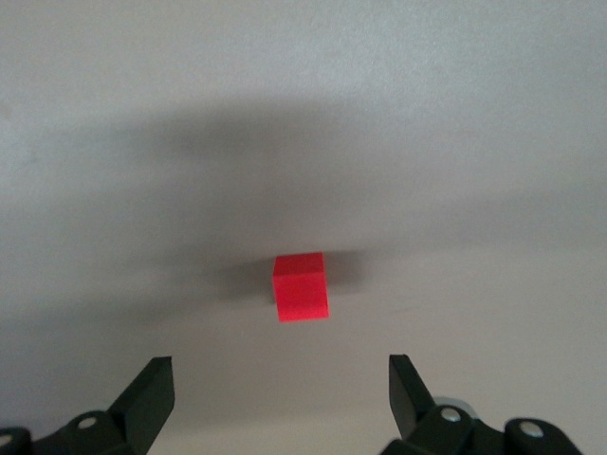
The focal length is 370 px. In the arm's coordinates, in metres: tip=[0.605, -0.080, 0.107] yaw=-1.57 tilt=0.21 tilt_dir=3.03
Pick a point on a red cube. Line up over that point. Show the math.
Red cube: pixel (302, 285)
Spot straight below the gripper: (290, 279)
Offset right in the picture ≈ 0.007 m
Offset up in the picture ≈ -0.005 m
Picture right, in the arm's axes = (cos(yaw), sin(yaw)) = (cos(-1.57), sin(-1.57)) = (0.001, -1.000)
Picture up, in the arm's axes = (-sin(yaw), cos(yaw)) = (1.000, 0.001)
Move = offset right × picture right + offset up × picture up = 0.007 × (0.001, -1.000) + (-0.005) × (1.000, 0.001) = (-0.005, -0.007) m
New position = tip + move = (0.605, -0.080) + (-0.005, -0.007) = (0.600, -0.087) m
Distance to move = √((-0.005)² + (-0.007)²) = 0.009 m
Lined up already (within 0.02 m)? 0.009 < 0.02, so yes
